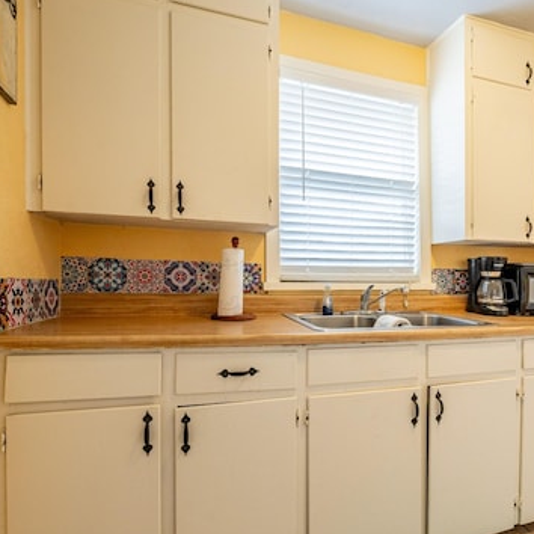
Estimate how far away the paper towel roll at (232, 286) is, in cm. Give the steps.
Endpoints: (232, 246), (230, 316)
Actual size: about 30.4 cm
Apparent size = sqrt((232 - 230)^2 + (316 - 246)^2) = 70 px
Focal length: about 380 px
Depth = focal length * actual size / apparent size = 380 * 30.4 / 70 = 165.0 cm
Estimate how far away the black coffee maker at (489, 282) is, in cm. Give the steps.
Endpoints: (492, 256), (492, 315)
Actual size: about 33.5 cm
Apparent size = 315 - 256 = 59 px
Depth = focal length * actual size / apparent size = 380 * 33.5 / 59 = 215.8 cm
